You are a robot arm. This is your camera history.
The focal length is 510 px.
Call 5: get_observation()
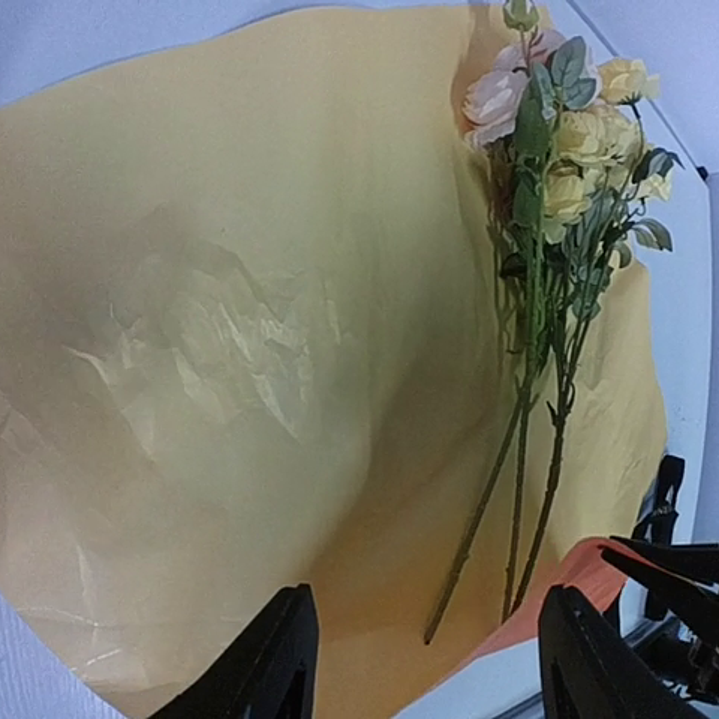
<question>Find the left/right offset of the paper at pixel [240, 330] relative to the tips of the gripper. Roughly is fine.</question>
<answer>3 in left, roughly.</answer>
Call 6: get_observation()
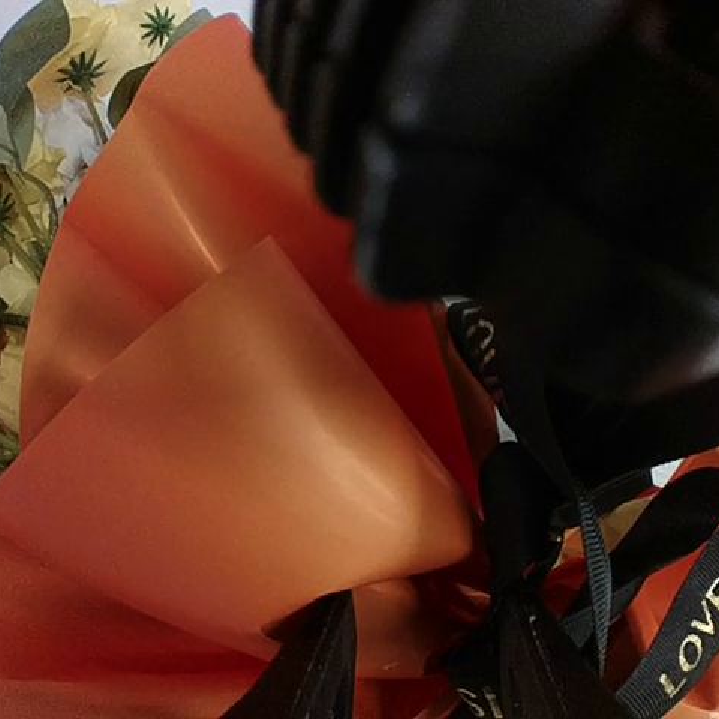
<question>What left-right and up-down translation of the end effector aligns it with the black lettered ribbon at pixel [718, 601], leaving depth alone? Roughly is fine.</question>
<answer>That's 3 in right and 1 in down.</answer>
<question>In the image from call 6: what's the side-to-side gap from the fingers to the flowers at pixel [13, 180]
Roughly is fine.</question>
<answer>Approximately 5 in left.</answer>
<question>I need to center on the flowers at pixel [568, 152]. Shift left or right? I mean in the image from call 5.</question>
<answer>Right, I think.</answer>
